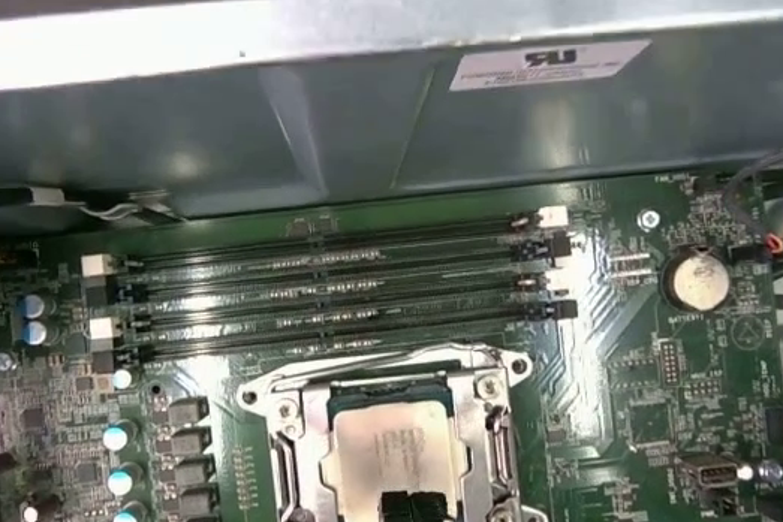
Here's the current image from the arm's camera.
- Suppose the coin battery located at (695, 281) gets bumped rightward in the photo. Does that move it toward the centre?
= no
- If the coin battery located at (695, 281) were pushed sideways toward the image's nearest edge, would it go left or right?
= right
